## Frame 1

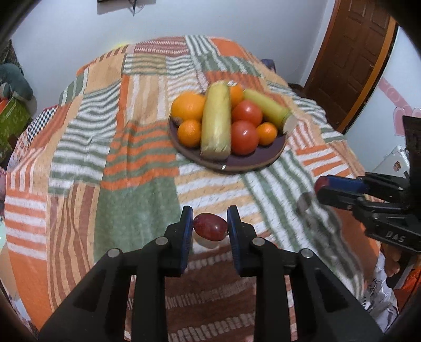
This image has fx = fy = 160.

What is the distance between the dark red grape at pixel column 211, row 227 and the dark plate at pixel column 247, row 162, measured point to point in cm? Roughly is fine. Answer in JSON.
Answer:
{"value_cm": 12}
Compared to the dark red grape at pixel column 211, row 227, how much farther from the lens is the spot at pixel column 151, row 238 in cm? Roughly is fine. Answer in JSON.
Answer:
{"value_cm": 4}
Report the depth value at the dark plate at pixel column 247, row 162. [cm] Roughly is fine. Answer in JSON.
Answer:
{"value_cm": 21}
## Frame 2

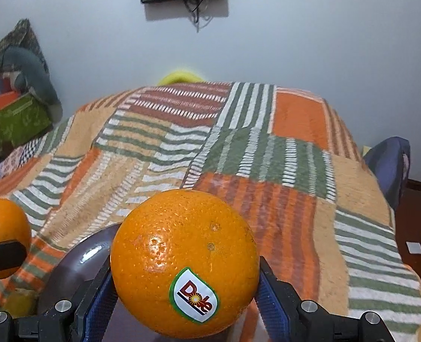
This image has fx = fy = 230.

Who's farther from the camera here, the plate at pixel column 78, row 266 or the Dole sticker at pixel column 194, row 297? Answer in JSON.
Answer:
{"value": "plate"}
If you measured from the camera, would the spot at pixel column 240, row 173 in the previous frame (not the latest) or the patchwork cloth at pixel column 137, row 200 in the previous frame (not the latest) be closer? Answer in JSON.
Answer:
{"value": "patchwork cloth at pixel column 137, row 200 in the previous frame (not the latest)"}
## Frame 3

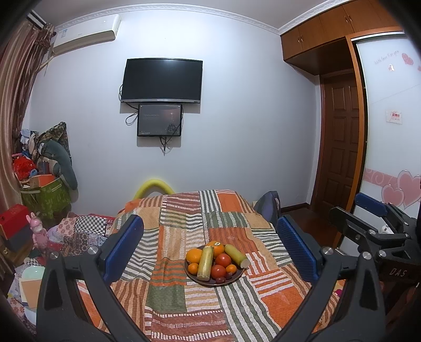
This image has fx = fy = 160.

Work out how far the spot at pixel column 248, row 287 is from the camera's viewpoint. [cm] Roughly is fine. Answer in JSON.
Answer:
{"value_cm": 35}
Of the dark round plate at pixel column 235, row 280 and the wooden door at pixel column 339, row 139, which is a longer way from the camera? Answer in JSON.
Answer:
{"value": "wooden door"}
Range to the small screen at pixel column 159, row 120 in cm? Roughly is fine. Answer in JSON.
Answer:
{"value_cm": 129}
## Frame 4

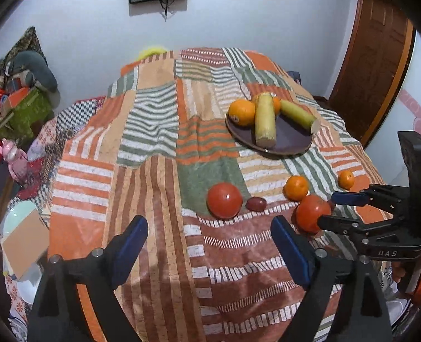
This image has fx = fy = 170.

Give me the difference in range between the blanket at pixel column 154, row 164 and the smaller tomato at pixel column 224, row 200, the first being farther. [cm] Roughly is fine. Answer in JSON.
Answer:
{"value_cm": 4}
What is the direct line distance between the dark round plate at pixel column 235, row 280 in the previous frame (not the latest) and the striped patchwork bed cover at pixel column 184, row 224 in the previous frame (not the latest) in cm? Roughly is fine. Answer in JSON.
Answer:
{"value_cm": 36}
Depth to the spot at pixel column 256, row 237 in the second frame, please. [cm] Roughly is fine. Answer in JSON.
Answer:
{"value_cm": 25}
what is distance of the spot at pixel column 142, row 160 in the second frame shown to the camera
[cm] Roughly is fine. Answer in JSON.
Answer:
{"value_cm": 37}
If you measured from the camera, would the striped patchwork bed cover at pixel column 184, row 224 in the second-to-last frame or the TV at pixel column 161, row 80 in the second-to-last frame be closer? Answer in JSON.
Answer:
{"value": "striped patchwork bed cover"}
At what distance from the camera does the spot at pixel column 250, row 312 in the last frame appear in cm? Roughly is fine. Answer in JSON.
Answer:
{"value_cm": 13}
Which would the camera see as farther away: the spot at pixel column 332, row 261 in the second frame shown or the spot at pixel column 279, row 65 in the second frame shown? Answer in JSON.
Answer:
{"value": "spot at pixel column 279, row 65 in the second frame shown"}
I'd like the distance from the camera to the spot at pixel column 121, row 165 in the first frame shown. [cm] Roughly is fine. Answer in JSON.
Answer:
{"value_cm": 20}
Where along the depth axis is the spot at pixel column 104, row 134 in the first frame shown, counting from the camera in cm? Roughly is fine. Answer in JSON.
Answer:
{"value_cm": 24}
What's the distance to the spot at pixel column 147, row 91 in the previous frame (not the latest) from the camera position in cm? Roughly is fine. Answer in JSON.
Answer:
{"value_cm": 120}
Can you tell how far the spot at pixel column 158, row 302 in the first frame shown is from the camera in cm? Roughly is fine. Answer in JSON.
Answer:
{"value_cm": 4}
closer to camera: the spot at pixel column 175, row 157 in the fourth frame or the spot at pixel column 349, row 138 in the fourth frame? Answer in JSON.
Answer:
{"value": "spot at pixel column 175, row 157 in the fourth frame"}
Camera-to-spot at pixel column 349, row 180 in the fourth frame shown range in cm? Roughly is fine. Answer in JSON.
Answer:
{"value_cm": 23}
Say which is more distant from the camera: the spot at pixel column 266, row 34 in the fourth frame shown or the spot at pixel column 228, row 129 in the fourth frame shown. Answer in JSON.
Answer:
{"value": "spot at pixel column 266, row 34 in the fourth frame shown"}
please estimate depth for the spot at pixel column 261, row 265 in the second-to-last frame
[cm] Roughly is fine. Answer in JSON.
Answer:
{"value_cm": 44}
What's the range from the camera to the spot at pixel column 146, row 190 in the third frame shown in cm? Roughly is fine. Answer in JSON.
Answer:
{"value_cm": 143}
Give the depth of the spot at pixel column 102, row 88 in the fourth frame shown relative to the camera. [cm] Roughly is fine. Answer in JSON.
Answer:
{"value_cm": 106}
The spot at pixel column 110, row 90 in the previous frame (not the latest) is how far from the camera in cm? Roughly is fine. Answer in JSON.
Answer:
{"value_cm": 115}
